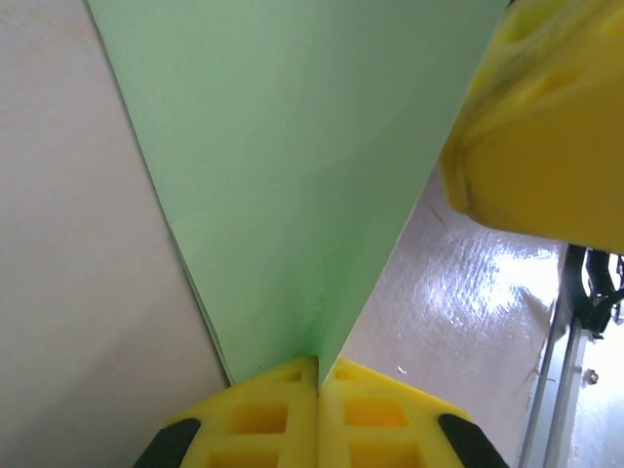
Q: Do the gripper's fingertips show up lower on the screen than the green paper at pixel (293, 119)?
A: Yes.
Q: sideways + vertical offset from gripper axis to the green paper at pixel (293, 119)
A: Aligning the claw with the green paper at pixel (293, 119) in the tool frame takes 0.007 m left and 0.055 m up.
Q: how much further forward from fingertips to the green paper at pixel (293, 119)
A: Along the tool axis, the green paper at pixel (293, 119) sits beyond the tool tip by 0.036 m.
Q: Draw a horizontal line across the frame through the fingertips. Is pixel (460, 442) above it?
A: No.
